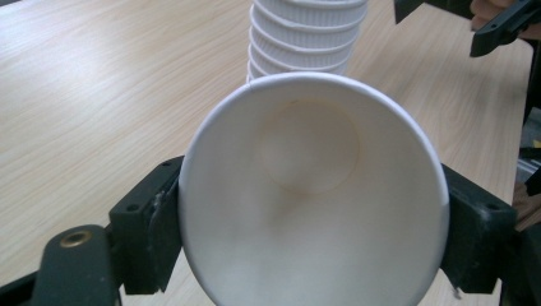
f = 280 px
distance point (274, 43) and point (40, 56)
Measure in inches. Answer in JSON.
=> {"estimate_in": 11.1}
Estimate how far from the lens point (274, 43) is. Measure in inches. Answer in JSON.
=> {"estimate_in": 7.0}
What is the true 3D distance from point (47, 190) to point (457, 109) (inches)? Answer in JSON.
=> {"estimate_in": 16.6}
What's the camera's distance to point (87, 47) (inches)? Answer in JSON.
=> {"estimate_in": 12.4}
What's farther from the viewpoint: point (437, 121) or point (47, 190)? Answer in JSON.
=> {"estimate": "point (437, 121)"}
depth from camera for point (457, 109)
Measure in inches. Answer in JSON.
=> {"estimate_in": 13.0}
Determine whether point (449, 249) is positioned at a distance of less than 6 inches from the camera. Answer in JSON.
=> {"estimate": true}
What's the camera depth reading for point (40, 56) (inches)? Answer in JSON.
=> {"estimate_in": 11.7}
